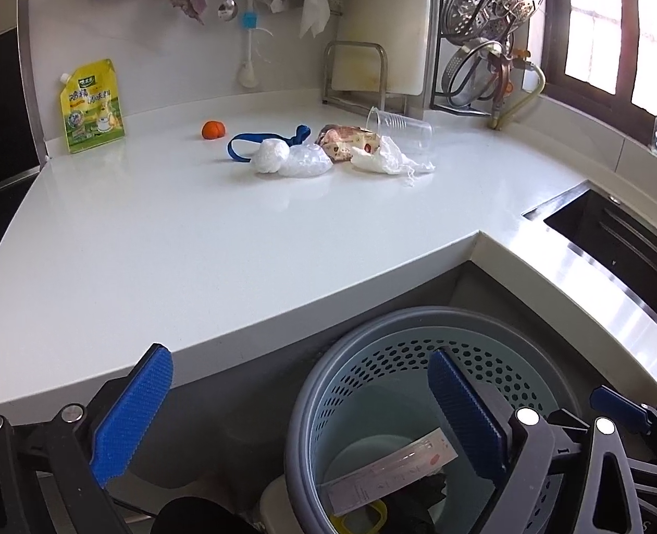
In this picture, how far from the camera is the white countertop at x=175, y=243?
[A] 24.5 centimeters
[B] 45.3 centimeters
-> A
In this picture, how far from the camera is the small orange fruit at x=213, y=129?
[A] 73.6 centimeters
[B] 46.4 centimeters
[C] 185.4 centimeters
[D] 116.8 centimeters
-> B
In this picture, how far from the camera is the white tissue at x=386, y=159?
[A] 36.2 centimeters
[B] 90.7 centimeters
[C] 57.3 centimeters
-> A
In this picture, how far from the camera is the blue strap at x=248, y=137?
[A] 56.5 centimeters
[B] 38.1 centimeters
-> B
